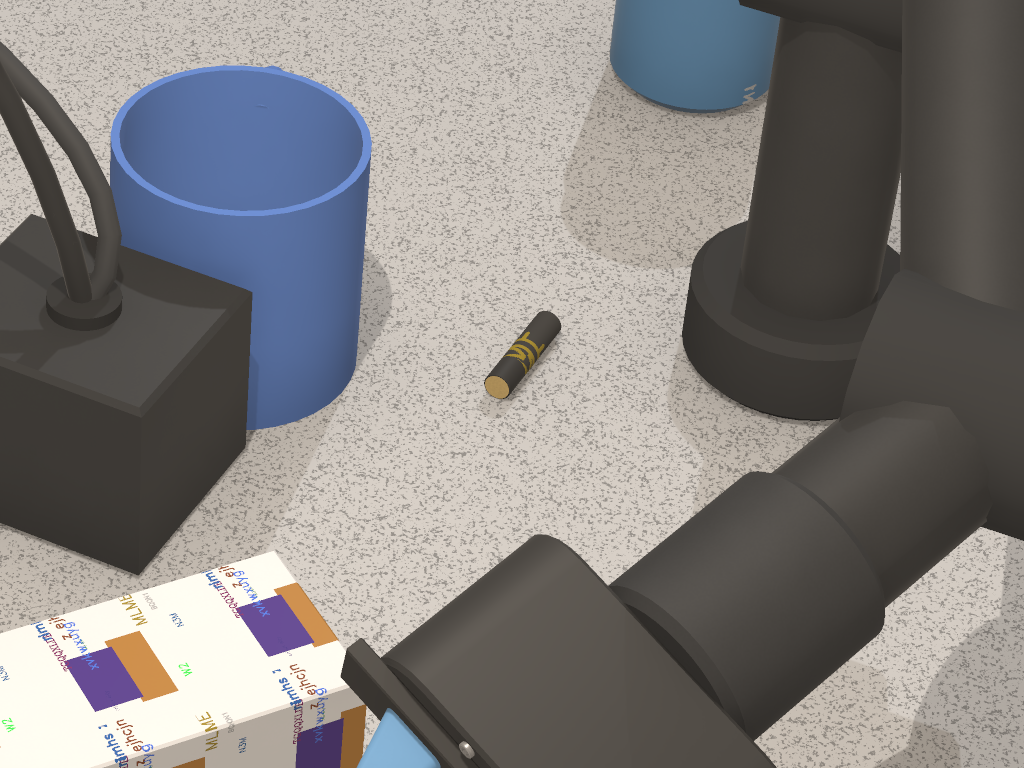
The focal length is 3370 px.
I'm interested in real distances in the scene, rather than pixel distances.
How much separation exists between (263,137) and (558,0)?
0.806 feet

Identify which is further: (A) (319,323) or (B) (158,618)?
(A) (319,323)

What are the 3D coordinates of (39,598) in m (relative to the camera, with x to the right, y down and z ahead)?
(-0.155, 0.070, 1.108)

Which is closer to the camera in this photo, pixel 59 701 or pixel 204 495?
pixel 59 701

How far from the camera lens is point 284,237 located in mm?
1134

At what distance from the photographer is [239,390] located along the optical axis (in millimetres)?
1149

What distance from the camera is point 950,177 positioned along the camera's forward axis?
1.004 metres

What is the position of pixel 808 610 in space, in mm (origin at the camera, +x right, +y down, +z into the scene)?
(82, 62, 929)

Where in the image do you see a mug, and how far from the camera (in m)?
(265, 254), 1.136 m

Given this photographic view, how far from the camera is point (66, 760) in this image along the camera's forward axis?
3.095 ft

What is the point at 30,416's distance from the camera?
1.097 meters

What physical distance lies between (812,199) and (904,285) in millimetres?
192

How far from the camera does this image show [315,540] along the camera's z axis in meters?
1.142

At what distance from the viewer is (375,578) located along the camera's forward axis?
44.47 inches

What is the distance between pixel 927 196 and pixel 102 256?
27.7 cm

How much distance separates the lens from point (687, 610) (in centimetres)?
92.0

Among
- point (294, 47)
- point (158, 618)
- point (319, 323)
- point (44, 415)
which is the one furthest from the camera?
point (294, 47)

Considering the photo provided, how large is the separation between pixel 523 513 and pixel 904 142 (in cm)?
21.2
